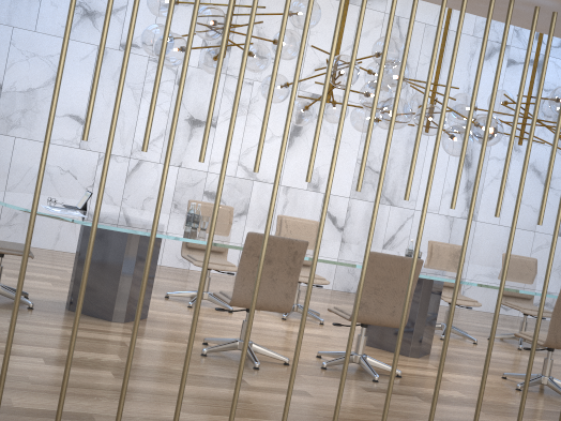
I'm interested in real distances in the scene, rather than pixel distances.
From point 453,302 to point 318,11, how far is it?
4364mm

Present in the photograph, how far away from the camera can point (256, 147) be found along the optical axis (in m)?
12.1

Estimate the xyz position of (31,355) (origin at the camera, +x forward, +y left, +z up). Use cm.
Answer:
(619, 162, -94)

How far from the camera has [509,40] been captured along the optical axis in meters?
13.2

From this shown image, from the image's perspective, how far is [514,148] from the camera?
13.5m

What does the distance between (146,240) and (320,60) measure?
17.0 feet

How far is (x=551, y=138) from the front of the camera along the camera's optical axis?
44.8ft

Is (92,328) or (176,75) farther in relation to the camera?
(176,75)

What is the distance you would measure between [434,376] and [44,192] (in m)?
5.41

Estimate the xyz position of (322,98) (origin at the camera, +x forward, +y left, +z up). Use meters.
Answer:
(4.01, -0.18, 0.48)

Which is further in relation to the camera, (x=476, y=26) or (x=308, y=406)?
(x=476, y=26)

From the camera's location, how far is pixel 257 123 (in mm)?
12071

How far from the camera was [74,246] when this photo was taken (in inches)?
450

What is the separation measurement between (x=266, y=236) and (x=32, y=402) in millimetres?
1986

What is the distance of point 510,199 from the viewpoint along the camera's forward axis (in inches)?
532

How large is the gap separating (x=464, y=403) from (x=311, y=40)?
6.22 metres

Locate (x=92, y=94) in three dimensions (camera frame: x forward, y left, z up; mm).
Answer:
(3669, 730, 450)

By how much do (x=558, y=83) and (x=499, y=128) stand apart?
558cm

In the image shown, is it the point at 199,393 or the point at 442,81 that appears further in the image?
the point at 442,81

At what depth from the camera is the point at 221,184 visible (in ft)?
12.8

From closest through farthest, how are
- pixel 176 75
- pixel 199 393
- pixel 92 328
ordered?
pixel 199 393 < pixel 92 328 < pixel 176 75

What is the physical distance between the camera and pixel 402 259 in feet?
24.3

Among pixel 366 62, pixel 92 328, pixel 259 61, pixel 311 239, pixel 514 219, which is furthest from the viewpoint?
pixel 366 62
